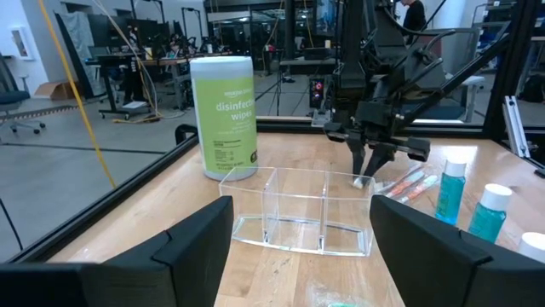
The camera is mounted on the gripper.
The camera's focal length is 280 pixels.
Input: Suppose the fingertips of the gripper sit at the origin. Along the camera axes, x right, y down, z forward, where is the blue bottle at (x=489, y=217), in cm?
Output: (20.6, 4.3, 16.5)
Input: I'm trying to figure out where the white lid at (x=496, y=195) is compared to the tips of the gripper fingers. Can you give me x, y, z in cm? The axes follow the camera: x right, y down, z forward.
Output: (20.4, 1.9, 15.4)
